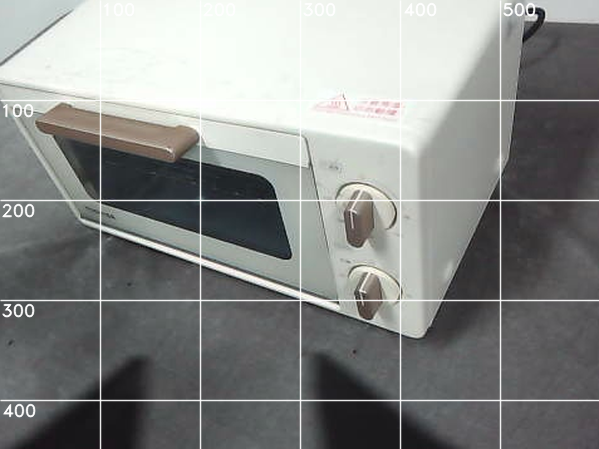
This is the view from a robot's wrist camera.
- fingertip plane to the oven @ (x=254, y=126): 233 mm
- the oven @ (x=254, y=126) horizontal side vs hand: right
